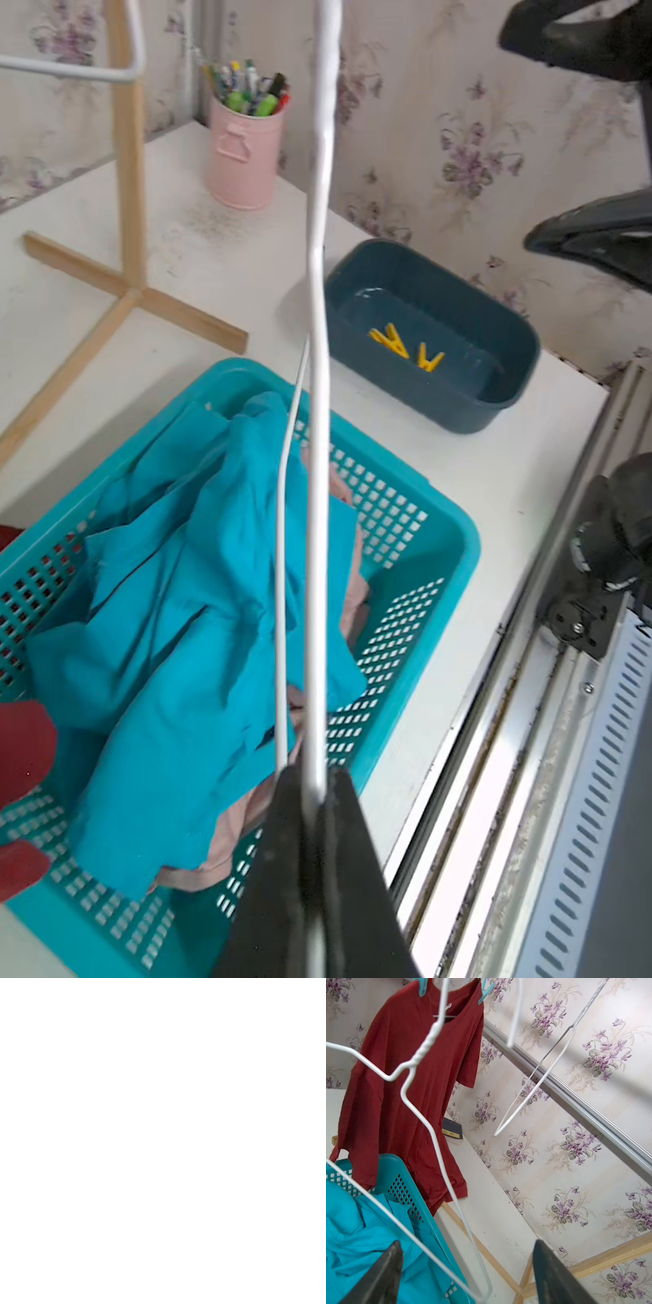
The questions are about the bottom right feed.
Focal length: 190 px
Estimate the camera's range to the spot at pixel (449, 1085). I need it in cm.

58.1 cm, roughly.

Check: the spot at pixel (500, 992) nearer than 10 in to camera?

no

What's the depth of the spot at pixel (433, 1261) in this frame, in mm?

It's roughly 327 mm from the lens.

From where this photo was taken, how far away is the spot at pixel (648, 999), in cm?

50.4 cm from the camera.

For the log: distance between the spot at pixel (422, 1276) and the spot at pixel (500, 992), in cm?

About 81.9 cm, straight-line.

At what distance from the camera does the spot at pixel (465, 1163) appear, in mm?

723 mm from the camera.

